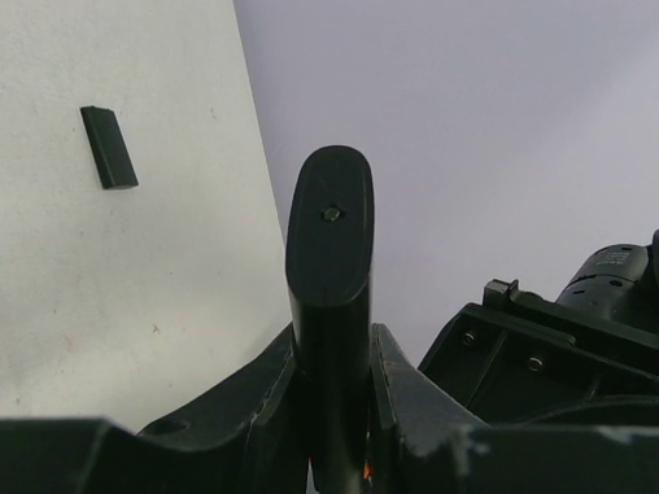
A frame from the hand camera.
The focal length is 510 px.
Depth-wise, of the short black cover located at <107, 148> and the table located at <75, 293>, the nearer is the table.
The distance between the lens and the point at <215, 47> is 27.7 inches.
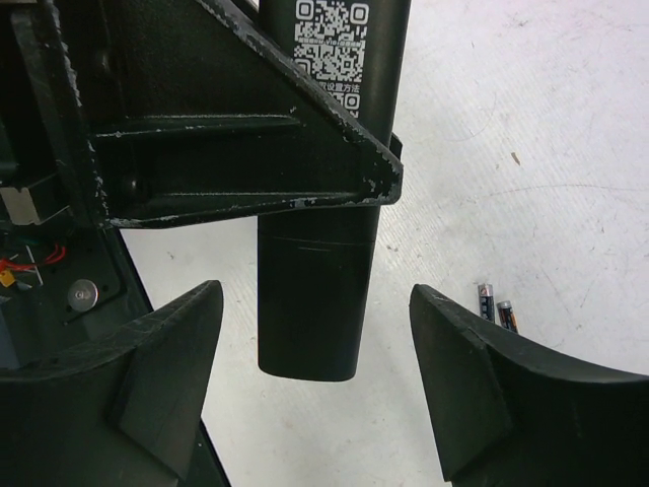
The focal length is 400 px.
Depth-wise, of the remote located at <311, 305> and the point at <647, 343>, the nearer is the remote located at <311, 305>.
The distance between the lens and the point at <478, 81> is 13.8 inches.
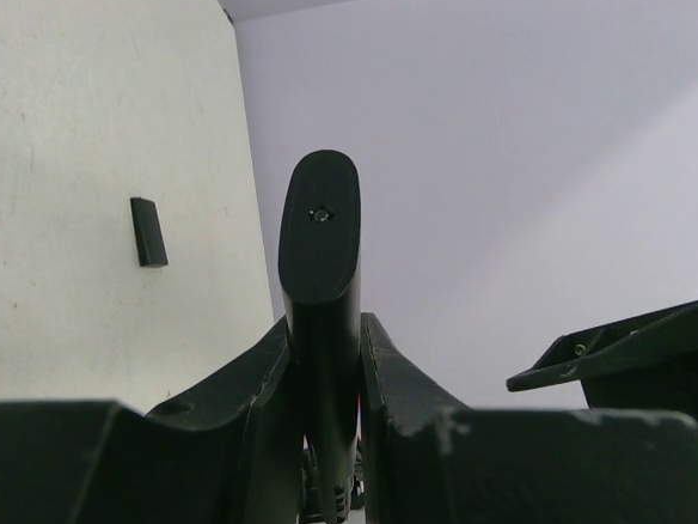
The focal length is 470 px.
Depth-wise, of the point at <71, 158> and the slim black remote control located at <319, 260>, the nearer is the slim black remote control located at <319, 260>.
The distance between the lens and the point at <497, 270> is 33.8 inches.
